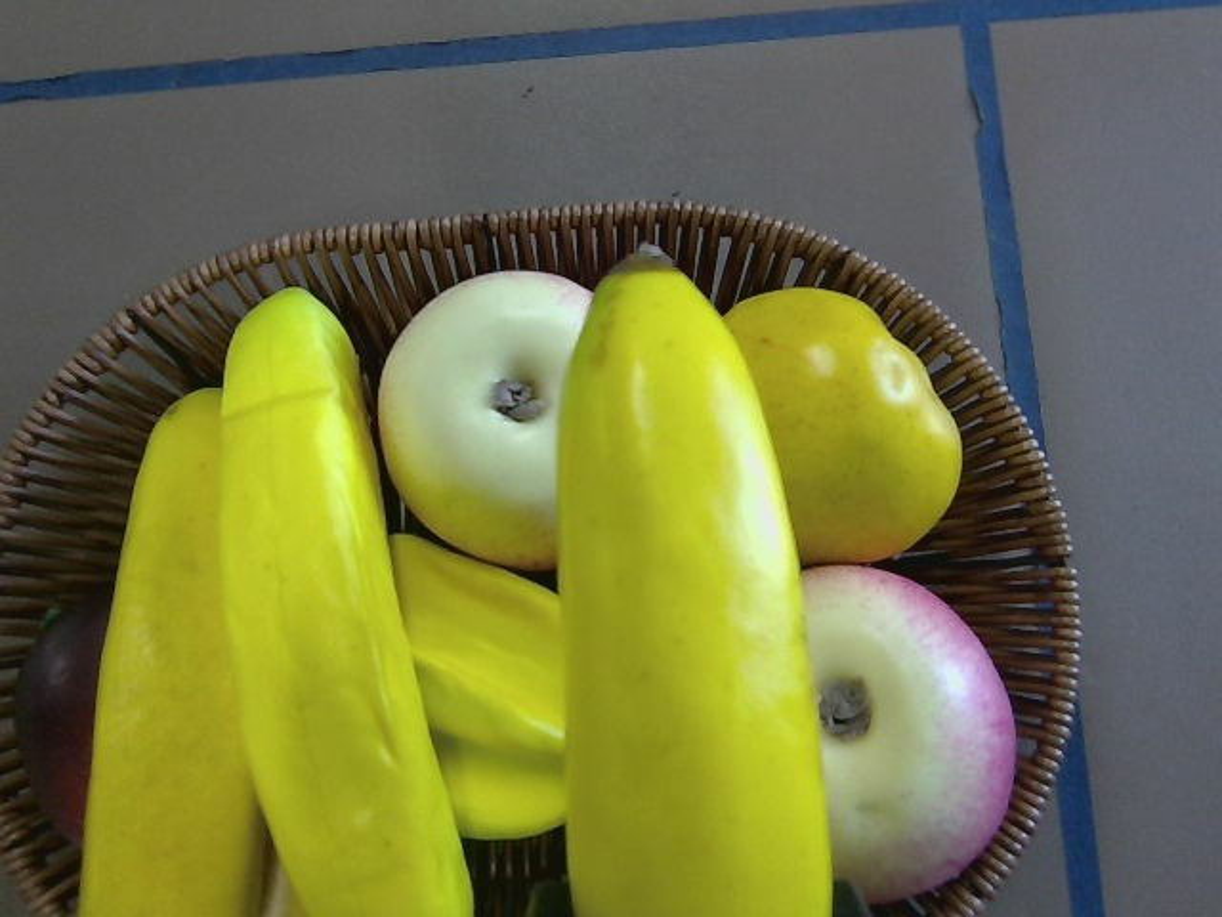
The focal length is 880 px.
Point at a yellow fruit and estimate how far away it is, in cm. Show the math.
Position in the image: (850, 421)
Edge pixels: (815, 289), (899, 553)
Span in pixels = √((899 - 815)² + (553 - 289)²) = 277 px
True span ≈ 7.2 cm
Distance = focal length · true span / span in pixels = 880 · 7.2 / 277 = 22.9 cm
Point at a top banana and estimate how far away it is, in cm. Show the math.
Position in the image: (686, 612)
Edge pixels: (560, 594), (800, 587)
Span in pixels = √((800 - 560)² + (594 - 587)²) = 240 px
True span ≈ 3.2 cm
Distance = focal length · true span / span in pixels = 880 · 3.2 / 240 = 11.7 cm
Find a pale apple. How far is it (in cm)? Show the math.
Position in the image: (487, 440)
Edge pixels: (457, 547), (494, 274)
Span in pixels = √((494 - 457)² + (547 - 274)²) = 275 px
True span ≈ 7.1 cm
Distance = focal length · true span / span in pixels = 880 · 7.1 / 275 = 22.7 cm
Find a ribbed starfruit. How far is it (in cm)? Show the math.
Position in the image: (487, 707)
Edge pixels: (473, 561), (521, 837)
Span in pixels = √((521 - 473)² + (837 - 561)²) = 280 px
True span ≈ 6.9 cm
Distance = focal length · true span / span in pixels = 880 · 6.9 / 280 = 21.7 cm
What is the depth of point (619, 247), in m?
0.267
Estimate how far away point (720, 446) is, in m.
0.116
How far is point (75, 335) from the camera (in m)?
0.309
